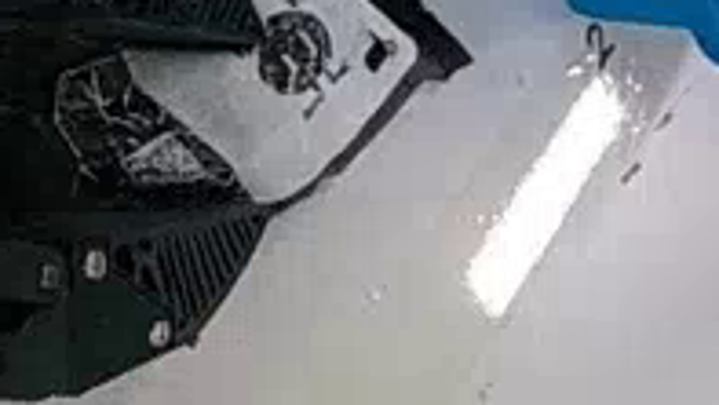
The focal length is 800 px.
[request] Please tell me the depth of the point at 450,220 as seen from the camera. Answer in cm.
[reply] approx. 26 centimeters
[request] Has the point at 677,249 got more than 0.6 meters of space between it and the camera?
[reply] nope
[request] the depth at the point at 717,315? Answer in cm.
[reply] approx. 34 centimeters
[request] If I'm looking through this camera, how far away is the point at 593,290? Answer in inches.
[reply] approx. 12 inches
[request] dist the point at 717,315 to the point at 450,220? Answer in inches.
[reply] approx. 6 inches
